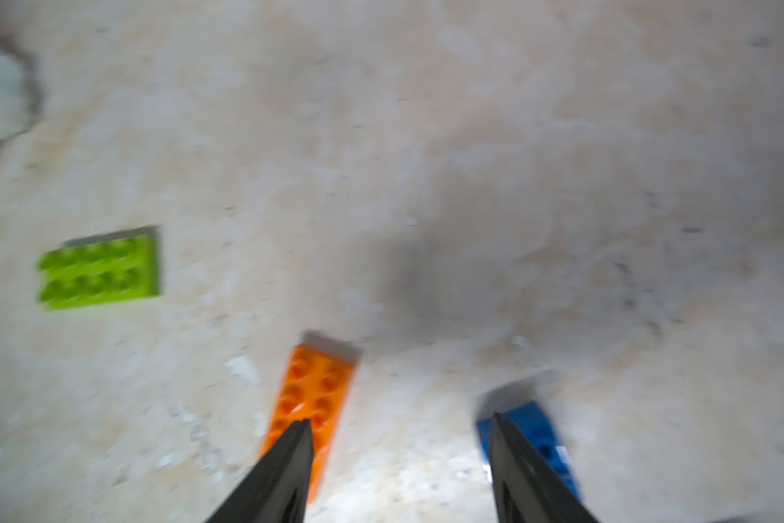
**Question:** Would you say the green brick at 97,273 or the orange oblong plastic brick at 316,382 is farther from the gripper's fingertips?
**Answer:** the green brick

**Question:** Find the small blue square plastic brick at 527,416 in the image. Is the green brick at 97,273 to the right or left of it?
**Answer:** left

**Question:** What vertical direction in the picture is the green brick at 97,273 from the small blue square plastic brick at 527,416, up or down?
**Answer:** up

**Question:** Picture the gripper moving 0.05 m forward the way it points: would its fingertips end up short of the small blue square plastic brick at 527,416?
**Answer:** no

